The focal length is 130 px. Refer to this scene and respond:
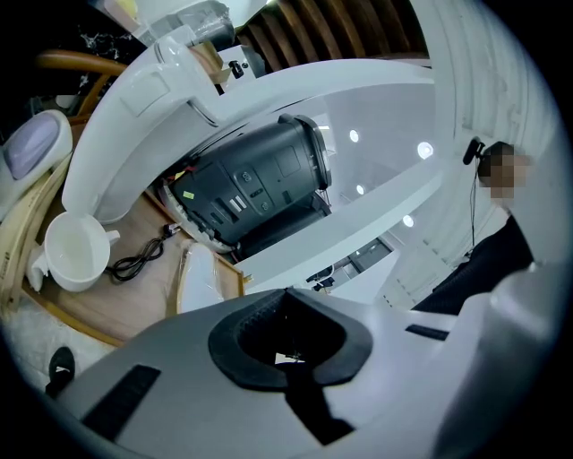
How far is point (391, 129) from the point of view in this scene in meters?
2.384

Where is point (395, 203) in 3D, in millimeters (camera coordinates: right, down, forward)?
(754, -152, 778)

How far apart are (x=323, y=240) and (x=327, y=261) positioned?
0.491 ft

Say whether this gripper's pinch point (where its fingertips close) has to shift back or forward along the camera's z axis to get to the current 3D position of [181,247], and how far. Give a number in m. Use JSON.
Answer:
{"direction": "forward", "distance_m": 0.176}

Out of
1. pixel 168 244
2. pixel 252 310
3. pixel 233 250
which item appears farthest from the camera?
pixel 233 250

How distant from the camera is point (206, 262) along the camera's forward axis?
0.319 m

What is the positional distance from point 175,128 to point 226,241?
973 mm

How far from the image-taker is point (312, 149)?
737 mm

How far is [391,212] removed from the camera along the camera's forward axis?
0.780 metres

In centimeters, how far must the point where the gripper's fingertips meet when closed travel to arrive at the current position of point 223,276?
36.3

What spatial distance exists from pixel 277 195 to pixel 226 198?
319 mm

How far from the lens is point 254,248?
4.003ft

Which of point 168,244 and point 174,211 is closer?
point 168,244

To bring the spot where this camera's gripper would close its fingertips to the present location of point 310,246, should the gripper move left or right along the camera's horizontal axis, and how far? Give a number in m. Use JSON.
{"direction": "right", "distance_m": 0.144}

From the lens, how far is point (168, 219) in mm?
266

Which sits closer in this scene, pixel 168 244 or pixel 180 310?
pixel 180 310

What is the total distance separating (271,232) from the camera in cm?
124.9

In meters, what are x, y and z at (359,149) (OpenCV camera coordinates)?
(2.314, -2.421, 3.617)

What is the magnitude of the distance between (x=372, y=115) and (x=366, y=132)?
0.522m

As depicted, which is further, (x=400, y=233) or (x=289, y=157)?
(x=400, y=233)

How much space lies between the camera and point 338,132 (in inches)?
135.03

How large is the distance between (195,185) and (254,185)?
33.9 cm

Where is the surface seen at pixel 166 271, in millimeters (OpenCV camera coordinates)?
(-251, 95, 219)

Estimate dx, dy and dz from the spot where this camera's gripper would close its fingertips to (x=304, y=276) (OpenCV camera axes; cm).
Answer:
(12.1, 29.5, 78.0)

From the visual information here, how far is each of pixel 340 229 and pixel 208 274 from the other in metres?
0.769

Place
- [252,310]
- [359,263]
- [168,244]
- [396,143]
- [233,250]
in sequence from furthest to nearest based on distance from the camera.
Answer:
1. [359,263]
2. [396,143]
3. [233,250]
4. [168,244]
5. [252,310]

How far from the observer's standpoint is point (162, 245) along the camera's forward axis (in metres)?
0.232
